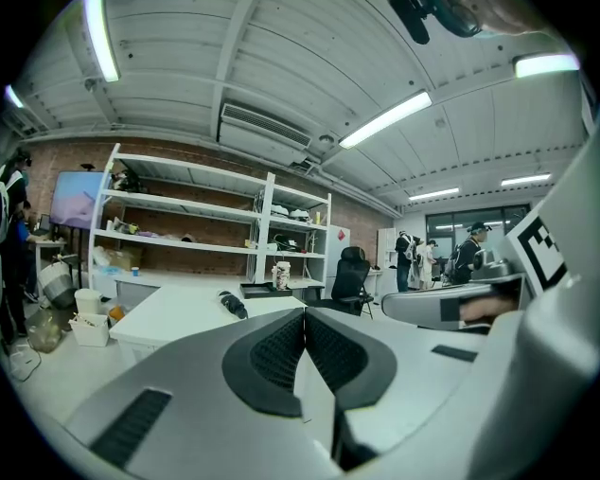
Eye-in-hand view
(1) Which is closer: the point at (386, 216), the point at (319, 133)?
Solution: the point at (319, 133)
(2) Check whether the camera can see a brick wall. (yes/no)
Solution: yes
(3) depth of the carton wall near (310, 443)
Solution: This image doesn't seem to have a carton wall in it.
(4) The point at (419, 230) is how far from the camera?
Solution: 13.1 feet
